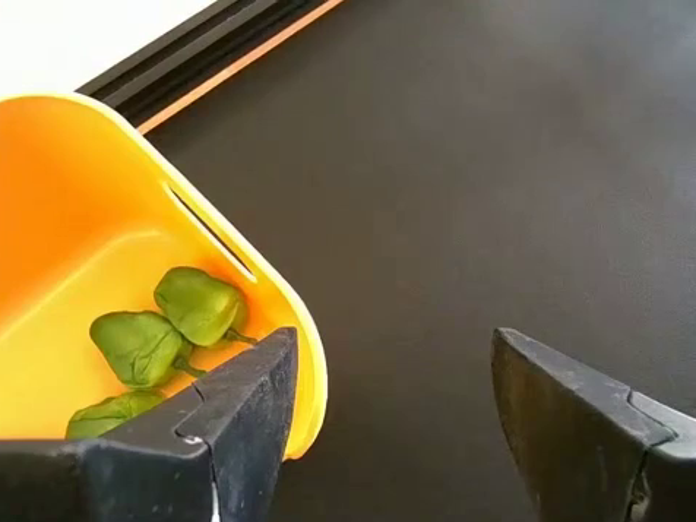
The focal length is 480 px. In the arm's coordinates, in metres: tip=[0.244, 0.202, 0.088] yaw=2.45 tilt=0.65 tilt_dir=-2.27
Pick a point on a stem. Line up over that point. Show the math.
Stem: pixel (234, 335)
Going straight down, the gripper lands at: (377, 381)
Gap right in the picture ≈ -0.059 m
Gap up in the picture ≈ 0.018 m
Picture right, in the arm's axes = (cos(yaw), sin(yaw)) = (cos(2.45), sin(2.45)) = (-0.770, 0.638)
Picture up, in the arm's axes = (-sin(yaw), cos(yaw)) = (-0.638, -0.770)
Move = gap right × picture right + gap up × picture up = -0.059 × (-0.770, 0.638) + 0.018 × (-0.638, -0.770) = (0.034, -0.052) m
Goal = tip + move = (0.244, 0.202) + (0.034, -0.052) = (0.278, 0.150) m
Distance to move = √(0.034² + (-0.052)²) = 0.062 m
Lined up already (within 0.02 m)? 0.062 ≥ 0.02, so no
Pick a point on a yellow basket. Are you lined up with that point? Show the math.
Yellow basket: pixel (43, 214)
Going straight down, the gripper lands at: (377, 381)
Gap right in the picture ≈ -0.134 m
Gap up in the picture ≈ 0.063 m
Picture right, in the arm's axes = (cos(yaw), sin(yaw)) = (cos(2.45), sin(2.45)) = (-0.770, 0.638)
Picture up, in the arm's axes = (-sin(yaw), cos(yaw)) = (-0.638, -0.770)
Move = gap right × picture right + gap up × picture up = -0.134 × (-0.770, 0.638) + 0.063 × (-0.638, -0.770) = (0.063, -0.134) m
Goal = tip + move = (0.244, 0.202) + (0.063, -0.134) = (0.307, 0.068) m
Distance to move = √(0.063² + (-0.134)²) = 0.148 m
Lined up (within 0.02 m)? 0.148 ≥ 0.02, so no
